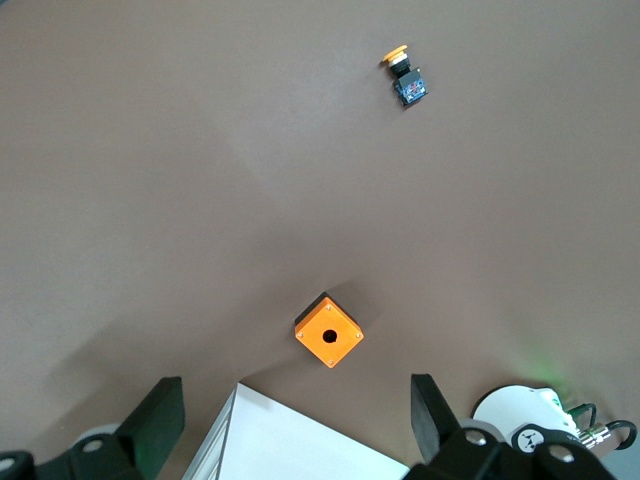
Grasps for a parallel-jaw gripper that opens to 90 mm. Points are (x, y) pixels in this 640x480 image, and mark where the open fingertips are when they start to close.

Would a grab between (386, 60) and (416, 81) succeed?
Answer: No

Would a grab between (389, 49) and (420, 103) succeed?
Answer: Yes

